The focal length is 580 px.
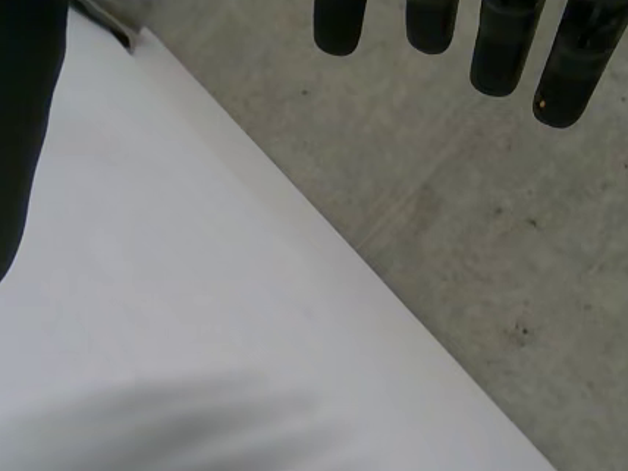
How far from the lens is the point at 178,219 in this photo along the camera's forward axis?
42.1 cm

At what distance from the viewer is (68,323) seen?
0.834 ft

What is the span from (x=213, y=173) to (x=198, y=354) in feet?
0.965

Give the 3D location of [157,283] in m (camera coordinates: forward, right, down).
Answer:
(0.332, -0.090, 0.028)

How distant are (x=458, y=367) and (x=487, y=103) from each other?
0.988 ft

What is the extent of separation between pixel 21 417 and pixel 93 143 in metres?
0.268

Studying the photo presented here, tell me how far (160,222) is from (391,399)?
0.210 meters

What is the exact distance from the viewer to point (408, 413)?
42.9 centimetres

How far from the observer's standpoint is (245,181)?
24.86 inches

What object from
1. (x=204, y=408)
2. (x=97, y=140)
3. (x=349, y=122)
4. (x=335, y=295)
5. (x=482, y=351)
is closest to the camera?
(x=204, y=408)

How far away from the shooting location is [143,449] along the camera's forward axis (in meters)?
0.226

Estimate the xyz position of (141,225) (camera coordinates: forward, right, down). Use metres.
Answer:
(0.376, -0.112, -0.007)

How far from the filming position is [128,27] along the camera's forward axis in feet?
2.416

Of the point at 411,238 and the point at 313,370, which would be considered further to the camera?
the point at 411,238

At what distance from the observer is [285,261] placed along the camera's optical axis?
50.5 cm

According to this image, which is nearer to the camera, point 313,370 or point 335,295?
point 313,370

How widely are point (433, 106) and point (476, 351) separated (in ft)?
0.959

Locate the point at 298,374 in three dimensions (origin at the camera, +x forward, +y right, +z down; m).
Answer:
(0.358, -0.010, 0.087)

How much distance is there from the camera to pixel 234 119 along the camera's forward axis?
850mm

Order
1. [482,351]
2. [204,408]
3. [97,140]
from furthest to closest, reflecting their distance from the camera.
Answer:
1. [482,351]
2. [97,140]
3. [204,408]

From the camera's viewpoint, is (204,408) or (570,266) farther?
(570,266)

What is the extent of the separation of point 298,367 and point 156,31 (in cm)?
76.0

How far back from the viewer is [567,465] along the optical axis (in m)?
0.575
